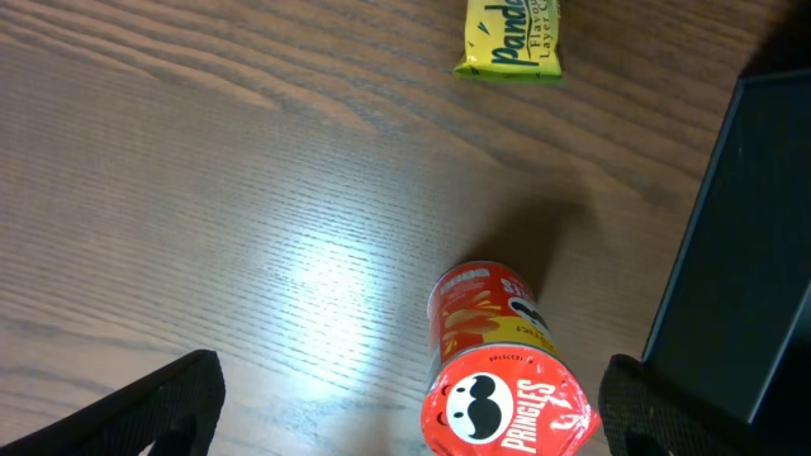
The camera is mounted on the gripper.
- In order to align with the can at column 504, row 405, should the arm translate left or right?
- Right.
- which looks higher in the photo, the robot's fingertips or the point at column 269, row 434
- The robot's fingertips.
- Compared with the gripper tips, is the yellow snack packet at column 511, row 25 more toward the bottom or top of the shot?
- Top.
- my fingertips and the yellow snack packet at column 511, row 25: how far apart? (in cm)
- 17.9 centimeters.
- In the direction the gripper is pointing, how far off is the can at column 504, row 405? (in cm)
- 5.3 centimeters.
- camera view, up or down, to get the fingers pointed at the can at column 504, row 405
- Down.
